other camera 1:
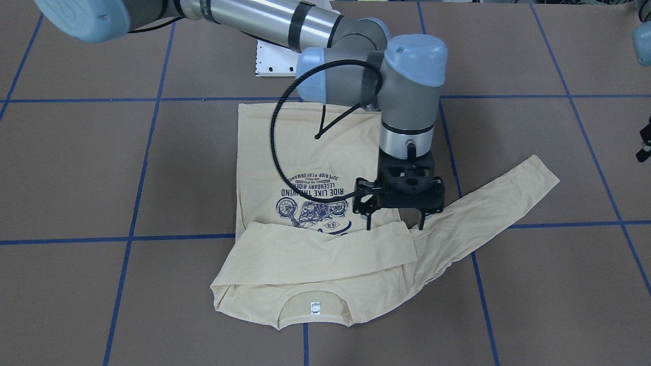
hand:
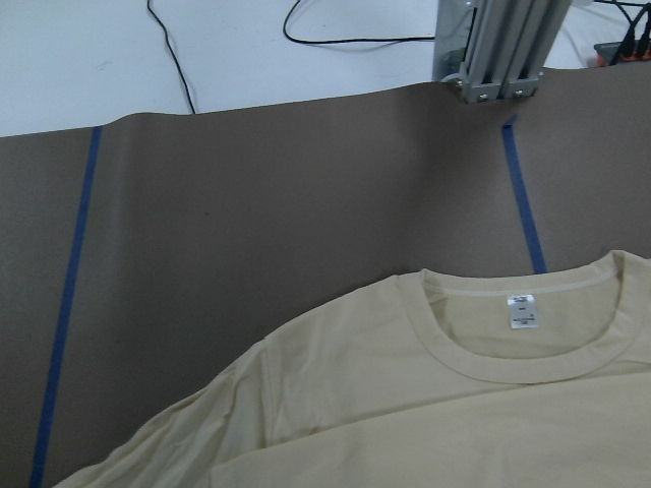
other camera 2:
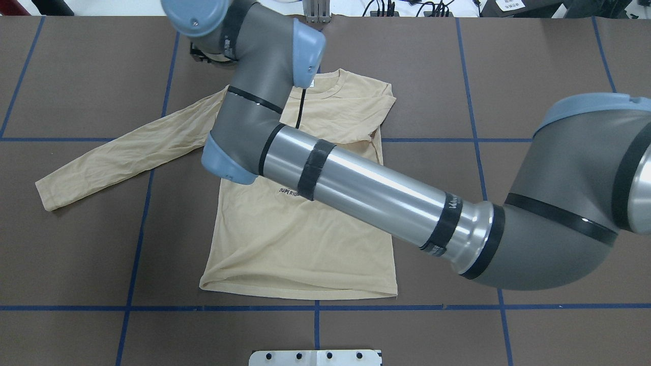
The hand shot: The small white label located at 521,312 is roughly 2.0 centimetres across.
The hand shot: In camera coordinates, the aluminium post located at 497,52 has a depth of 39.0 centimetres.
